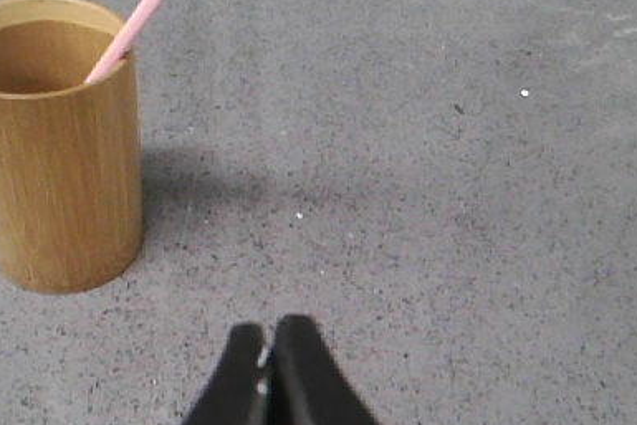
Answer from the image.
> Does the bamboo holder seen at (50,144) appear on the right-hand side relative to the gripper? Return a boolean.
false
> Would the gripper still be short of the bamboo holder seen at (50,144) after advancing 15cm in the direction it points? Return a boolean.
true
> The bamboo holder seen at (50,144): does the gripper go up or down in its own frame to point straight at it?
down
